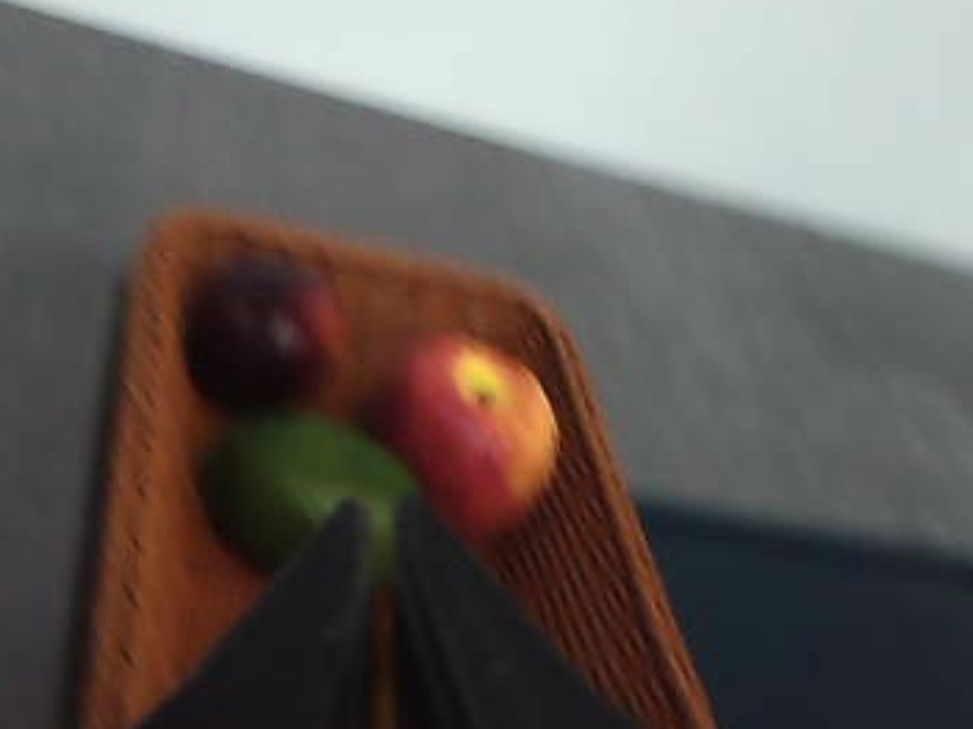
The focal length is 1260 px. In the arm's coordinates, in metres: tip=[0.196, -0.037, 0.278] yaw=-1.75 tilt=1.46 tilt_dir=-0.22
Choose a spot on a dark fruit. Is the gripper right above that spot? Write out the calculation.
Dark fruit: at (264, 331)
Where the gripper would land: below the picture
Offset right in the picture: about 0.011 m
Offset up in the picture: about 0.320 m
Picture right, in the arm's axes = (cos(yaw), sin(yaw)) = (cos(-1.75), sin(-1.75)) = (-0.178, -0.984)
Picture up, in the arm's axes = (-sin(yaw), cos(yaw)) = (0.984, -0.178)
Move = offset right * picture right + offset up * picture up = 0.011 * (-0.178, -0.984) + 0.320 * (0.984, -0.178) = (0.313, -0.068) m
Goal = tip + move = (0.196, -0.037) + (0.313, -0.068) = (0.509, -0.105) m
Distance to move = sqrt(0.313^2 + (-0.068)^2) = 0.320 m
Lined up (within 0.02 m)? 0.320 >= 0.02, so no
